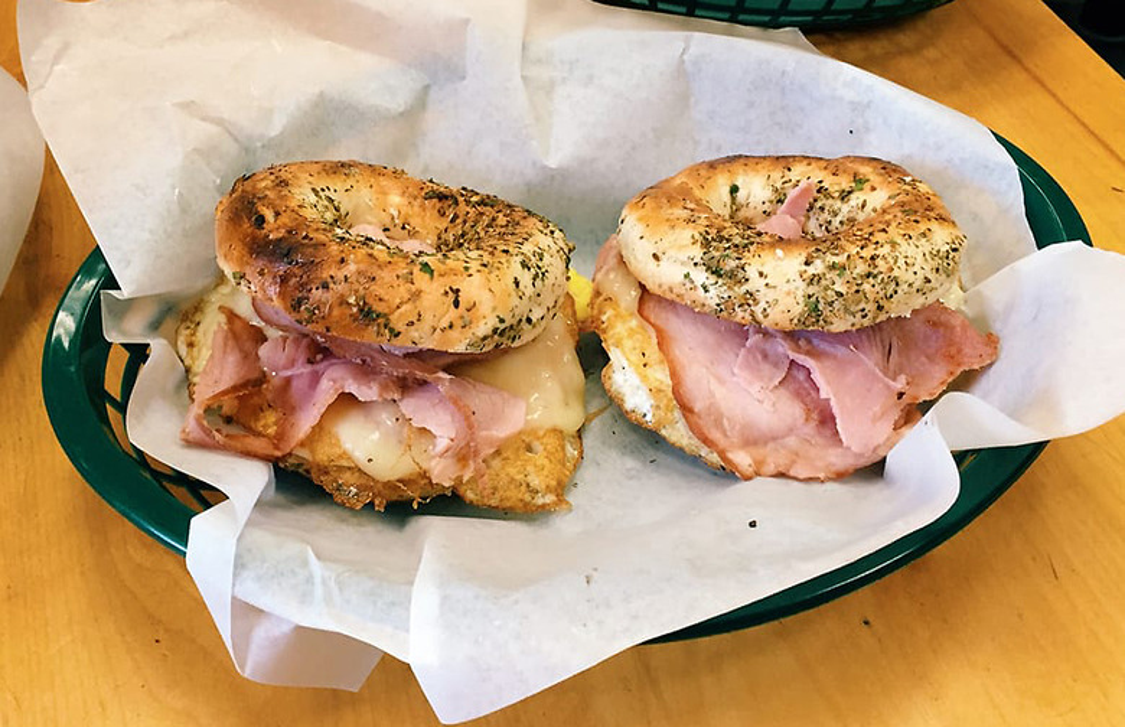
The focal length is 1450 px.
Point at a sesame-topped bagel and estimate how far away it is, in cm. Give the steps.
Pixel: (393, 257)
Opposite edges: (217, 222), (566, 289)
Span in the image = sqrt((566 - 217)**2 + (289 - 222)**2) = 355 px
Actual span ~ 9.1 cm
Distance from the camera = focal length * actual span / span in the image = 1450 * 9.1 / 355 = 37.2 cm
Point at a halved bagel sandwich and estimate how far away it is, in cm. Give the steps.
Pixel: (388, 338)
Opposite edges: (221, 269), (584, 413)
Span in the image = sqrt((584 - 221)**2 + (413 - 269)**2) = 391 px
Actual span ~ 10.2 cm
Distance from the camera = focal length * actual span / span in the image = 1450 * 10.2 / 391 = 37.8 cm
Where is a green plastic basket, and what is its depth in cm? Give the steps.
Pixel: (173, 492)
Opposite edges: (51, 420), (1039, 449)
Span in the image = sqrt((1039 - 51)**2 + (449 - 420)**2) = 988 px
Actual span ~ 24.3 cm
Distance from the camera = focal length * actual span / span in the image = 1450 * 24.3 / 988 = 35.7 cm
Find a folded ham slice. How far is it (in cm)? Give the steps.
Pixel: (808, 384)
Opposite edges: (672, 390), (995, 355)
Span in the image = sqrt((995 - 672)**2 + (390 - 355)**2) = 325 px
Actual span ~ 8.7 cm
Distance from the camera = focal length * actual span / span in the image = 1450 * 8.7 / 325 = 38.8 cm
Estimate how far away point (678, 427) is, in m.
0.40
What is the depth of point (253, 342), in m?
0.39
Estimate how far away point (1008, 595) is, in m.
0.36
